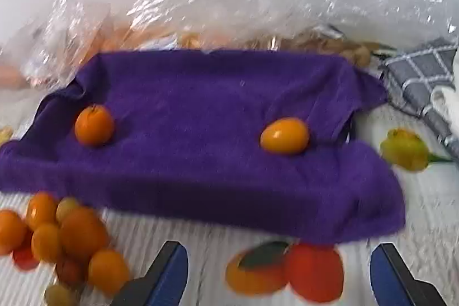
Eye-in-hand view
From one position equally far from both, which of the round orange at x=94, y=125 or the purple towel at x=204, y=121 would only fit entirely in the frame at a wider zoom? Return JSON. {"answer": "the purple towel"}
Turned a quarter turn clockwise, would the round orange at x=94, y=125 sit above the oval kumquat in the picture? Return JSON. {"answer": "yes"}
In the camera image, is it false that the oval kumquat isn't on the round orange at x=94, y=125's right? Return JSON. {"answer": "yes"}
If I'm setting the purple towel at x=204, y=121 down, will it need less room than the oval kumquat? Return JSON. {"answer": "no"}
